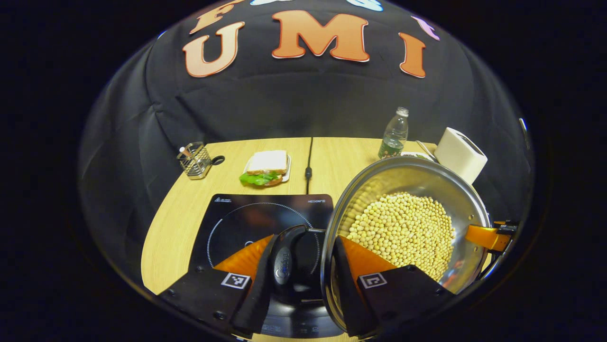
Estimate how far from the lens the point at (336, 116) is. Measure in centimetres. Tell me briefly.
About 59.1cm from the camera.

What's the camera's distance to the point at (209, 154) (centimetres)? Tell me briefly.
It's about 55.8cm away.

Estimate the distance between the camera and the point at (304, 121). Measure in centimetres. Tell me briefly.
Around 61.8cm.

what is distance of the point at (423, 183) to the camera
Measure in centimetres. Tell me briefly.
About 19.3cm from the camera.

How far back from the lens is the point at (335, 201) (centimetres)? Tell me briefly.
The camera is 38.3cm from the point at (335, 201).

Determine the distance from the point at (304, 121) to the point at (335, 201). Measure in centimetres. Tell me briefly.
About 42.0cm apart.

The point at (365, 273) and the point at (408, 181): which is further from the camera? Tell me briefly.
The point at (408, 181), it's more distant.

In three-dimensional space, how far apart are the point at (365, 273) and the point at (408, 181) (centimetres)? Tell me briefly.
Straight line: 19.3cm.

